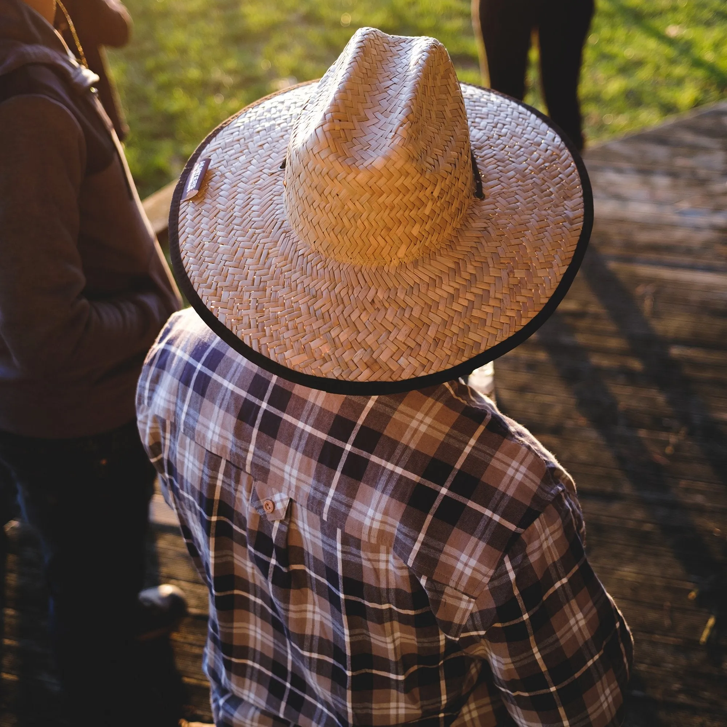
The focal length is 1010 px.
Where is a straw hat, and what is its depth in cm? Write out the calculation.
Position in the image: (378, 223)
Edges: (172, 252), (588, 194)
Size in pixels = sqrt((588 - 172)**2 + (252 - 194)**2) = 420 px
Real size ~ 40.0 cm
Distance = focal length * real size / size in pixels = 1010 * 40.0 / 420 = 96.2 cm
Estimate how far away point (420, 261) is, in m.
0.962
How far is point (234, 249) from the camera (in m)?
1.010
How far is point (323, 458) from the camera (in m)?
0.942
